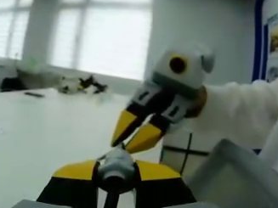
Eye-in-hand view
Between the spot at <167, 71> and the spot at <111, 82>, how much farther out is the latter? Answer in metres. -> 2.2
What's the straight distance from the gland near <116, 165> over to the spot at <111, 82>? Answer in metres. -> 2.4
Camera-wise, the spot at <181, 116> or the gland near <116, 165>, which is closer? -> gland near <116, 165>
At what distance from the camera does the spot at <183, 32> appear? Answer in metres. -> 2.3
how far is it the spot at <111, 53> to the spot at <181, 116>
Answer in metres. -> 2.3
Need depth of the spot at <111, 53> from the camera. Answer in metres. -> 2.4
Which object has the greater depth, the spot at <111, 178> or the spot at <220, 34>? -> spot at <220, 34>
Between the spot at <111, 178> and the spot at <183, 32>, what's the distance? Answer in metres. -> 2.5
